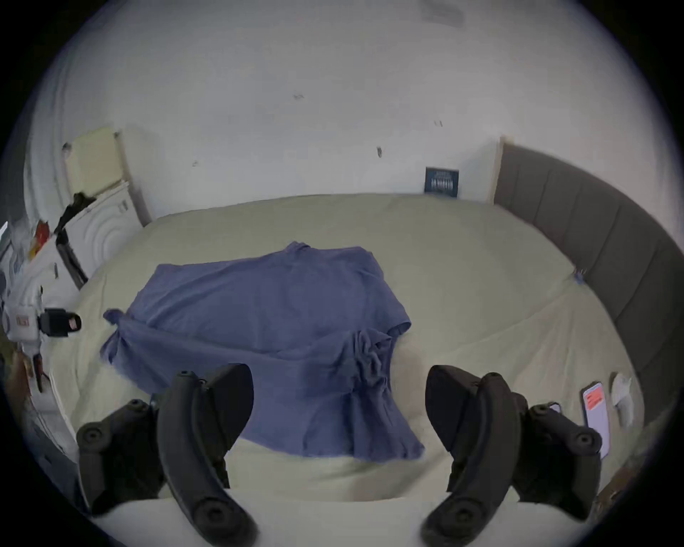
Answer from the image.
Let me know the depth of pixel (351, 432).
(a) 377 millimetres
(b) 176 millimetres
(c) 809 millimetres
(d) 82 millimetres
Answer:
(b) 176 millimetres
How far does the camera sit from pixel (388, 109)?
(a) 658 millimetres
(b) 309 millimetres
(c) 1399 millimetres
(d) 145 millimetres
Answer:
(a) 658 millimetres
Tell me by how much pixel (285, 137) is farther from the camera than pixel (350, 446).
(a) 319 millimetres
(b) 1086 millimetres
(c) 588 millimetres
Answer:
(c) 588 millimetres
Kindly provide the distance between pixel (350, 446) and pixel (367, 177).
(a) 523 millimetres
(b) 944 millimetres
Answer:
(b) 944 millimetres
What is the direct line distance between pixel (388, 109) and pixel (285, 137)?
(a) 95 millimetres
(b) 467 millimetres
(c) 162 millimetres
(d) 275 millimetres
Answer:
(b) 467 millimetres
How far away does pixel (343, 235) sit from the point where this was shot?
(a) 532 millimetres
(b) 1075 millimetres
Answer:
(a) 532 millimetres
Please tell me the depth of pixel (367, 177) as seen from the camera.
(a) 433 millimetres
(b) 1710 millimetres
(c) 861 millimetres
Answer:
(c) 861 millimetres
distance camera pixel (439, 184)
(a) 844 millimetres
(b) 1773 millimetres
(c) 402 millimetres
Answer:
(a) 844 millimetres
